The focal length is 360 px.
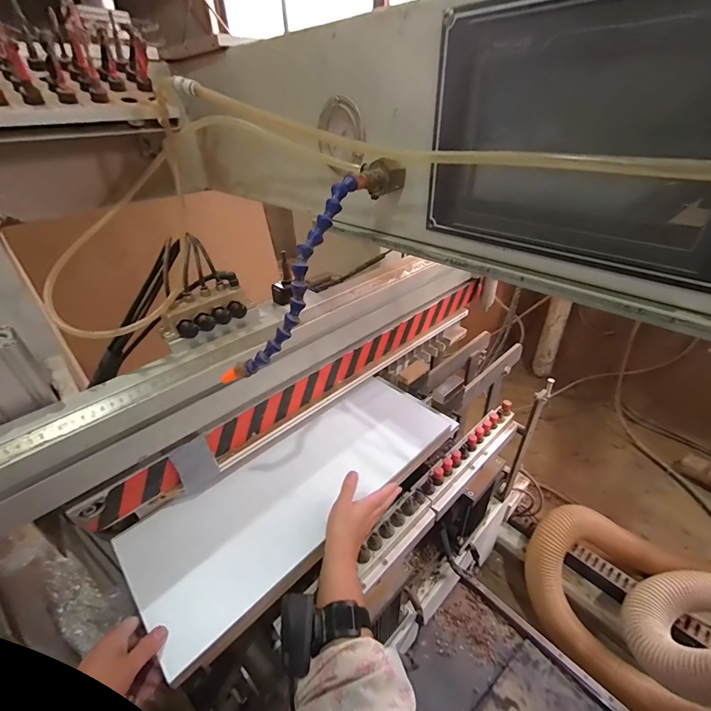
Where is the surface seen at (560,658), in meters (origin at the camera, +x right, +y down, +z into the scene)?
(0.518, 0.766, 0.908)

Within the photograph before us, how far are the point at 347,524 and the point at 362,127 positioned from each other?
0.486 meters

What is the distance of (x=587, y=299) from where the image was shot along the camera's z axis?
288 millimetres

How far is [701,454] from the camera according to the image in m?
1.637

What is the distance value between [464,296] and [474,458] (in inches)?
15.68

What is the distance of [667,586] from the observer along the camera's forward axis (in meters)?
1.040

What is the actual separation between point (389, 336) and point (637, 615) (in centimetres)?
106.1

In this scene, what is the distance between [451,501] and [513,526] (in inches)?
30.58

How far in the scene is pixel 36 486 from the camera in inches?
15.63

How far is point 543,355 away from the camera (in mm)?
2125

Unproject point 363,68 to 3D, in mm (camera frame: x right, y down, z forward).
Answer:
(8, -288, 360)

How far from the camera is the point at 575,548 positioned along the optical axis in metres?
1.265

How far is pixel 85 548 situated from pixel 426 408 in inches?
30.09

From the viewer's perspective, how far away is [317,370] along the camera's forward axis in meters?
0.644

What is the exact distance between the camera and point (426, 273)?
29.75 inches

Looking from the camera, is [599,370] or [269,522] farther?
[599,370]

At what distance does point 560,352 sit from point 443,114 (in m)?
2.096

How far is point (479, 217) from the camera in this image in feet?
1.091

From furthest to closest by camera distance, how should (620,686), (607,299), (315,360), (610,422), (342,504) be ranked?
(610,422)
(620,686)
(315,360)
(342,504)
(607,299)

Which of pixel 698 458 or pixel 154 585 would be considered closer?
pixel 154 585

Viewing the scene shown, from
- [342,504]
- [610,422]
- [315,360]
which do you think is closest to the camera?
[342,504]

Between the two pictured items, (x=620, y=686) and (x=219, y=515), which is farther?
(x=620, y=686)

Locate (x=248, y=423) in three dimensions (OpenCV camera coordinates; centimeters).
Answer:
(-17.2, 10.9, 57.8)
